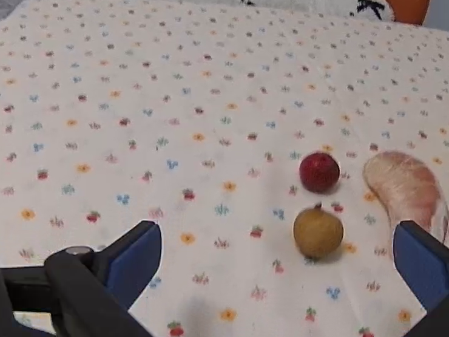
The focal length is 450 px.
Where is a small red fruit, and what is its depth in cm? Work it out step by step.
Pixel: (319, 171)
Opposite edges: (298, 166), (339, 179)
Apparent span = sqrt((339 - 298)**2 + (179 - 166)**2) = 43 px
Real span ~ 2.6 cm
Distance from the camera = focal length * real span / apparent span = 450 * 2.6 / 43 = 27.2 cm
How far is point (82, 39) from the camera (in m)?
0.384
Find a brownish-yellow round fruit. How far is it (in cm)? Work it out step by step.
Pixel: (318, 232)
Opposite edges: (298, 214), (336, 252)
Apparent span = sqrt((336 - 298)**2 + (252 - 214)**2) = 54 px
Real span ~ 2.8 cm
Distance from the camera = focal length * real span / apparent span = 450 * 2.8 / 54 = 23.3 cm
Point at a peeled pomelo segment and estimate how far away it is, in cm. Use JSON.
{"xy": [406, 192], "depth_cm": 26.5}
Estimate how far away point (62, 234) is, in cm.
21.0
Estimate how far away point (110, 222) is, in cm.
22.4
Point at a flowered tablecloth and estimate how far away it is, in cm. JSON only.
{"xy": [102, 129], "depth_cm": 28.6}
